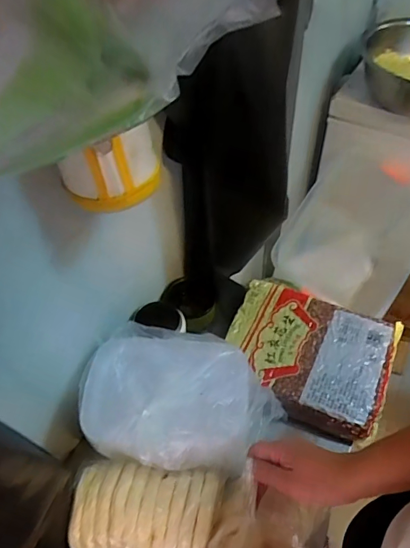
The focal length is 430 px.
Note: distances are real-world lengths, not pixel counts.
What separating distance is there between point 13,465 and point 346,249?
1.25 metres

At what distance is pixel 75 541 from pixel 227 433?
23.1cm

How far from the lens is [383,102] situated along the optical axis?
114.9 centimetres

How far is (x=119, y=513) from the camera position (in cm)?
51.5

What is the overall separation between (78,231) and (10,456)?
25.9 centimetres

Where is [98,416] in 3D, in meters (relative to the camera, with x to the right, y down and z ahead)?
(-0.134, 0.183, 0.538)

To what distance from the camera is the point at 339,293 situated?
1.54m

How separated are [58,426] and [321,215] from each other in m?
1.02

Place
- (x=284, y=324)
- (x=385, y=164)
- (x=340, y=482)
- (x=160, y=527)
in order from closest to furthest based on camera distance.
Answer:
(x=340, y=482) < (x=160, y=527) < (x=284, y=324) < (x=385, y=164)

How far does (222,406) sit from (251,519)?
0.14 m

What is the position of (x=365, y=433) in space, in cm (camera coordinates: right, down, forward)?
(25.5, 25.4, 63.8)

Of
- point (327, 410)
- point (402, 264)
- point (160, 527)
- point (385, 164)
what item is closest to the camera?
point (160, 527)

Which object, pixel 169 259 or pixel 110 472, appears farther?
pixel 169 259

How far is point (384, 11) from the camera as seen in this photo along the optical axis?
1.53 metres

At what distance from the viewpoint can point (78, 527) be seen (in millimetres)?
518

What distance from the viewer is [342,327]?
2.421 feet

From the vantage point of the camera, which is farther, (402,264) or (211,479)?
(402,264)

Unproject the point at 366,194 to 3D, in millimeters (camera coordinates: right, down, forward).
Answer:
(509, -243, 1320)

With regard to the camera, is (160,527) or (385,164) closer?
(160,527)

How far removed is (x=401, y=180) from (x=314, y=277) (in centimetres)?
43.5

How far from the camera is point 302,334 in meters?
0.74

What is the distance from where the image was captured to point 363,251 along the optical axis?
1425 mm

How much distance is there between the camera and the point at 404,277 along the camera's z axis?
4.737ft
